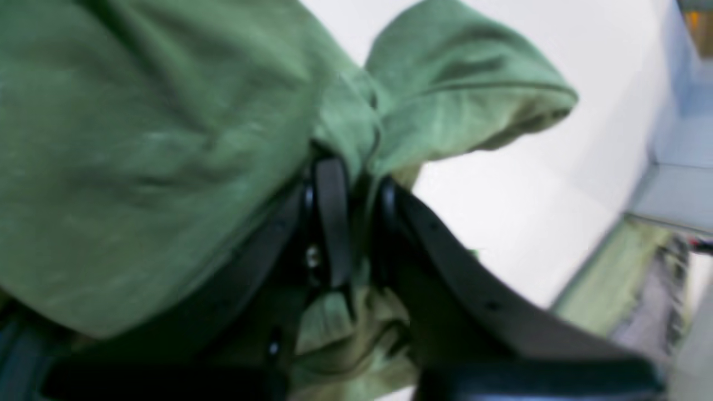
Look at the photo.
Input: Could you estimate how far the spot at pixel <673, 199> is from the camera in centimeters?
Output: 42.3 centimetres.
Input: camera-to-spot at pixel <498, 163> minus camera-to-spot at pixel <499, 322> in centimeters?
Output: 25.5 centimetres.
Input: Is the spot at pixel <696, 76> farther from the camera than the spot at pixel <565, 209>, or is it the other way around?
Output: The spot at pixel <696, 76>.
